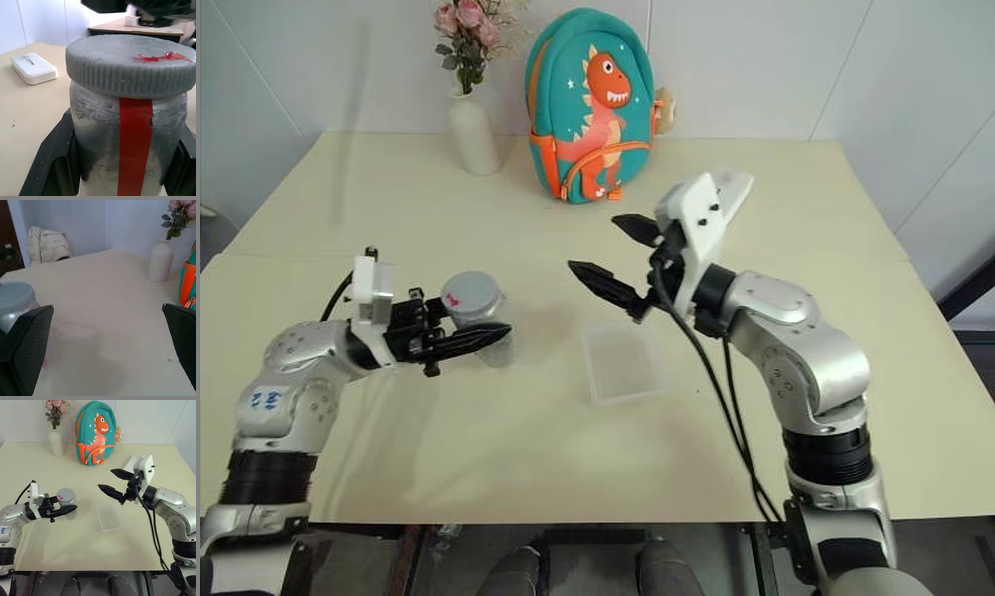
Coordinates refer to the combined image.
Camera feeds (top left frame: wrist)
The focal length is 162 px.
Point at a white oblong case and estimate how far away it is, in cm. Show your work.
Position in the image: (33, 68)
Edges: (16, 71), (51, 64)
Span in the image = √((51 − 16)² + (71 − 64)²) = 36 px
Real span ≈ 9.6 cm
Depth = focal length × real span ÷ span in the image = 162 × 9.6 ÷ 36 = 43.2 cm
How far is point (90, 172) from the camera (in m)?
0.066
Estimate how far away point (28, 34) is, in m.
0.733
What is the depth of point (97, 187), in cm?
6.7
